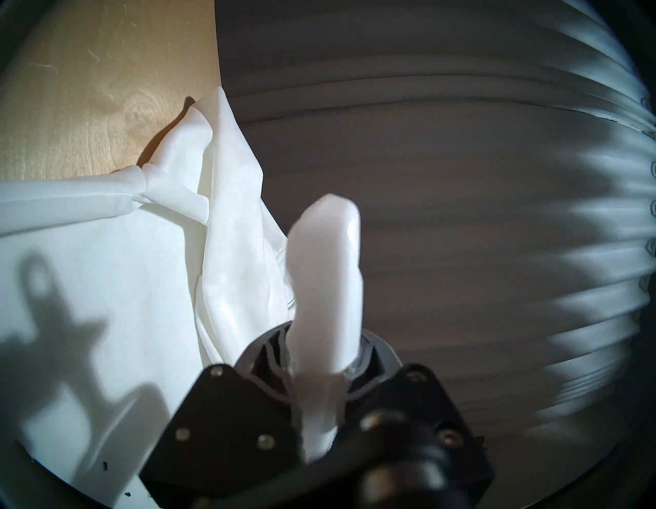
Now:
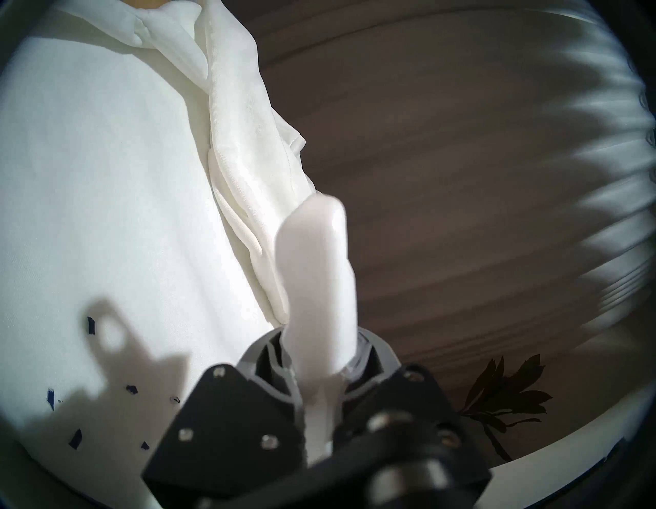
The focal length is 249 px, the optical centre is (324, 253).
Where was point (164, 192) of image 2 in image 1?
[153, 343]
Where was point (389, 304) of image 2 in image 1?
hidden
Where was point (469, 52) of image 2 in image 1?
[483, 145]
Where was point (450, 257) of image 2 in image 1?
[421, 330]
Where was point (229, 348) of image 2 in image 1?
hidden
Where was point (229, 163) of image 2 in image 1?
[214, 300]
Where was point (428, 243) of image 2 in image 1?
[404, 313]
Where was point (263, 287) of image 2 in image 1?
hidden
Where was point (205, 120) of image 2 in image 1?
[201, 248]
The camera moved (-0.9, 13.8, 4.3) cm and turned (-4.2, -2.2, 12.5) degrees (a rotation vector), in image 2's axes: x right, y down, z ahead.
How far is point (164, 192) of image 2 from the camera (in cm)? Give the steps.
Same point in image 1: (153, 343)
Lens distortion: too large to triangulate
Estimated depth ~ 16.9 cm
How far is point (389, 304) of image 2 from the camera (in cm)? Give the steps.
Same point in image 1: hidden, so can't triangulate
Estimated depth ~ 113.7 cm
